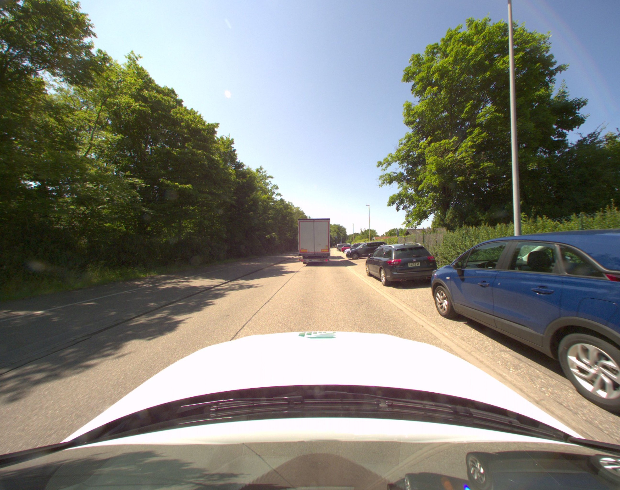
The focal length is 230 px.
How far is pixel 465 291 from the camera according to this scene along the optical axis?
391 cm

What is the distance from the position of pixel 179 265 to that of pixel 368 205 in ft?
106

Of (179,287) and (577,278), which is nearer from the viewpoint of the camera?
(577,278)

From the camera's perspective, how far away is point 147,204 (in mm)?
15416

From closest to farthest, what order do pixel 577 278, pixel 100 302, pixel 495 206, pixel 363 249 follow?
pixel 577 278
pixel 100 302
pixel 495 206
pixel 363 249

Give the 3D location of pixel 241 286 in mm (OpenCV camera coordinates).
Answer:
(-3049, 1787, 9775)

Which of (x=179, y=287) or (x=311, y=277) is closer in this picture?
(x=179, y=287)

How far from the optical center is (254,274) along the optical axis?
14.7 meters

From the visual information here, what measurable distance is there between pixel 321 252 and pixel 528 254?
597 inches

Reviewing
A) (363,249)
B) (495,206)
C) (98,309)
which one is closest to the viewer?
(98,309)

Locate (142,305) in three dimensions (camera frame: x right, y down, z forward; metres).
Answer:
(-4.95, 1.76, 6.68)

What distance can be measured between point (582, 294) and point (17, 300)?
1234 centimetres

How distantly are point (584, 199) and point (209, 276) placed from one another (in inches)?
788

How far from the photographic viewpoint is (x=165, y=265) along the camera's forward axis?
16.6 meters

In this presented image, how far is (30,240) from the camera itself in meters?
9.85

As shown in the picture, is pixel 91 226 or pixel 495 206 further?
pixel 495 206

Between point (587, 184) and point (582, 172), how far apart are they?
127 cm

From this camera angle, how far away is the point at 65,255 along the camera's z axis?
10.8 metres

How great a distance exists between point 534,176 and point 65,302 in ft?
72.6

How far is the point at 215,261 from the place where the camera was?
2197 cm

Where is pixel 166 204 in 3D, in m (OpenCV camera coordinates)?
(-9.07, -2.38, 14.26)

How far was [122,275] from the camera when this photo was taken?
11.8 meters

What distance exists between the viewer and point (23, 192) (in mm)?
7977
